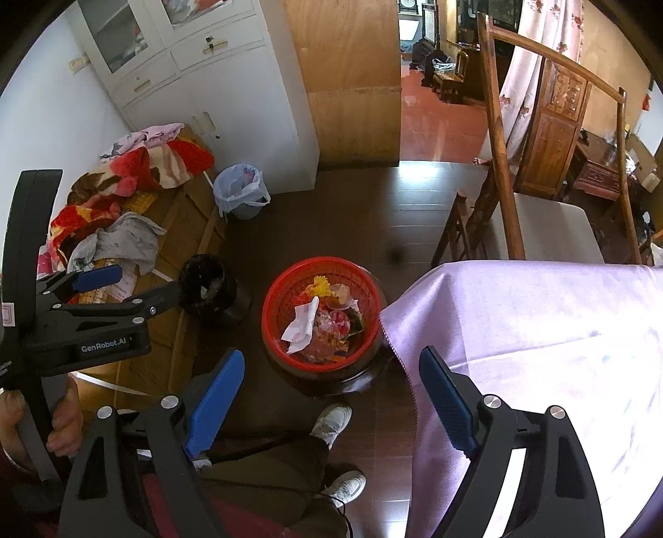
farther target (the spot at pixel (348, 382), the spot at pixel (488, 378)) - The spot at pixel (348, 382)
range to the spot at pixel (410, 347) - 0.239 metres
3D dist the spot at pixel (333, 388) to the spot at pixel (488, 378) - 0.467 metres
farthest of the spot at pixel (304, 426) and the spot at pixel (516, 133) - The spot at pixel (516, 133)
d(the spot at pixel (348, 382), the spot at pixel (304, 426)) - 0.445 metres
the spot at pixel (333, 388) z-depth - 0.584 metres
the spot at pixel (245, 347) camera distance - 1.020 metres
